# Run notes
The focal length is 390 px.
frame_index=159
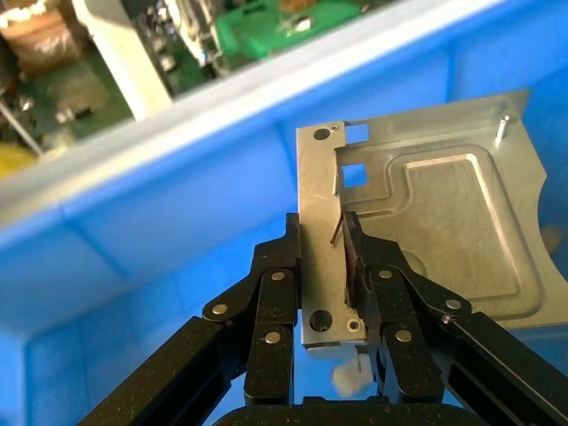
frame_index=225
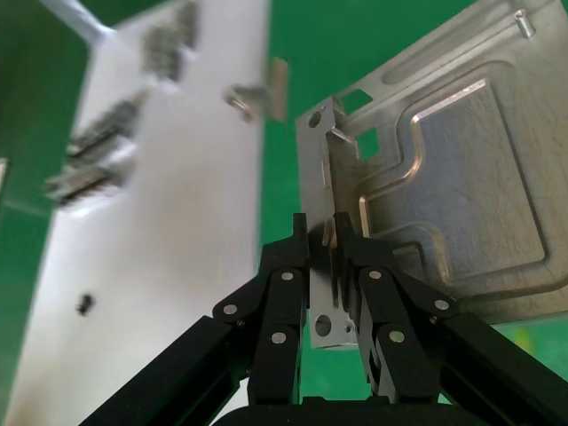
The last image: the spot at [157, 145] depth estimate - 23.3 inches
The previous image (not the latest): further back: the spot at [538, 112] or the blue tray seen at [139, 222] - the spot at [538, 112]
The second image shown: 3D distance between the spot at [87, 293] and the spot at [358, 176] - 19.7 inches
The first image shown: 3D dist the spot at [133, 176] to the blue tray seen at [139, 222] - 1.3 inches
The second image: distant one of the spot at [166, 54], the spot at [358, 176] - the spot at [166, 54]
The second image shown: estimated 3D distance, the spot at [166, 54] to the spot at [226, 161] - 10.2 inches
